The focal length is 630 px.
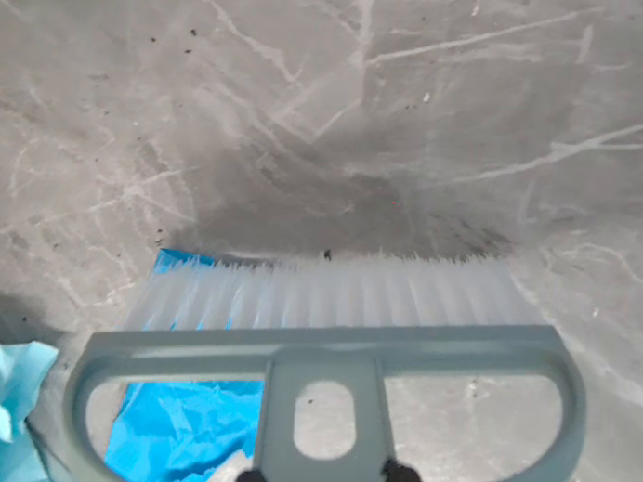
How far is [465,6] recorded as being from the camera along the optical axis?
18.3 cm

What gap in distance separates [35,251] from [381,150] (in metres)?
0.12

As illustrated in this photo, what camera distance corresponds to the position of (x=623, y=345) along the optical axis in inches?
7.39

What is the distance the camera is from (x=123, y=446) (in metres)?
0.20

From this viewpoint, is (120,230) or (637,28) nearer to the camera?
(637,28)

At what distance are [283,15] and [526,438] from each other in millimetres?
139

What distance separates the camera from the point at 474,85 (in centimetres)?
18.5

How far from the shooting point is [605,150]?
0.600 ft

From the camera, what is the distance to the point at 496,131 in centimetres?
18.6

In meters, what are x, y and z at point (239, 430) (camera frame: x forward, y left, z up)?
(0.199, 0.025, -0.052)

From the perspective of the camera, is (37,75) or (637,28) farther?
(37,75)

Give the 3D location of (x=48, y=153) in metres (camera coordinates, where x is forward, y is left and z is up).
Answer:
(0.201, 0.088, 0.027)

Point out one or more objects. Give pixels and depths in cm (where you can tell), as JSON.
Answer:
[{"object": "bright blue scrap", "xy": [173, 442], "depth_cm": 20.1}, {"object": "brush", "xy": [326, 349]}]

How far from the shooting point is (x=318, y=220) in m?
0.19

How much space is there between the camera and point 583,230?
0.609 ft

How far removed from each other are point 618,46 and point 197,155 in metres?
0.13
